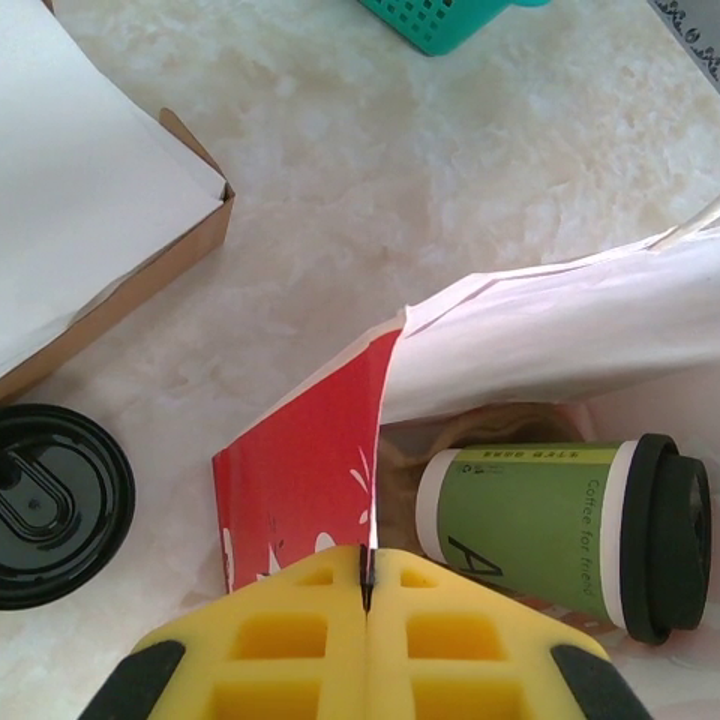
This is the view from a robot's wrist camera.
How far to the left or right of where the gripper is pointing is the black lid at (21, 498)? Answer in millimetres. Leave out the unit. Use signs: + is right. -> -160
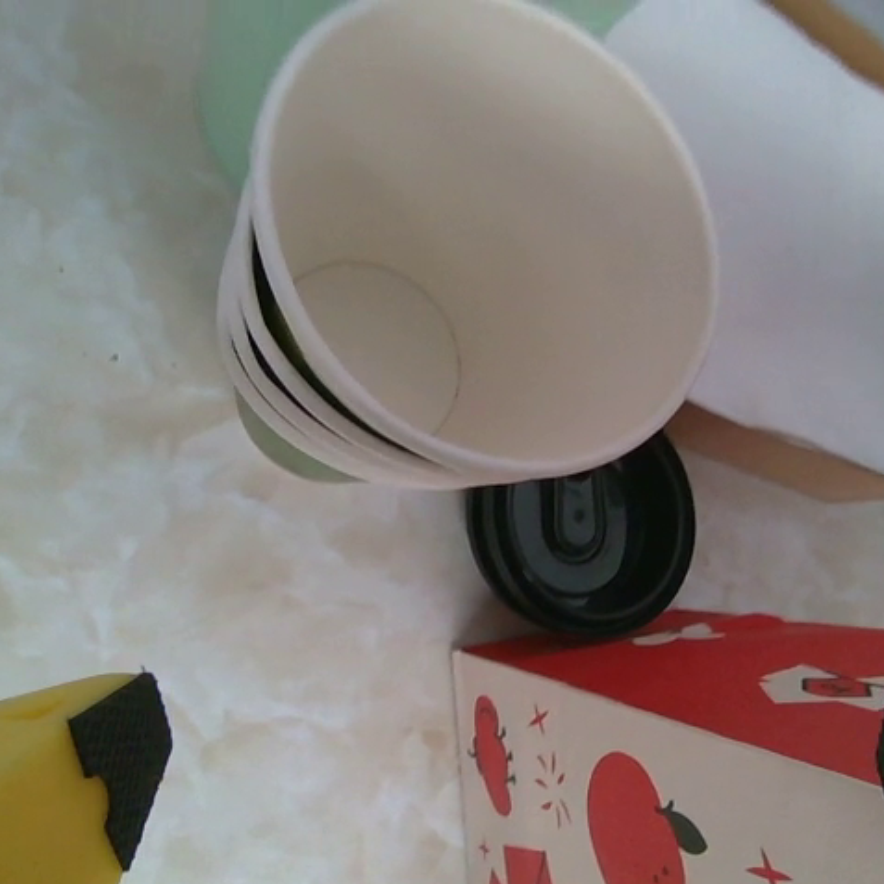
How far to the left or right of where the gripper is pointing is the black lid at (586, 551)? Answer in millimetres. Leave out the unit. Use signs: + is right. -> 24
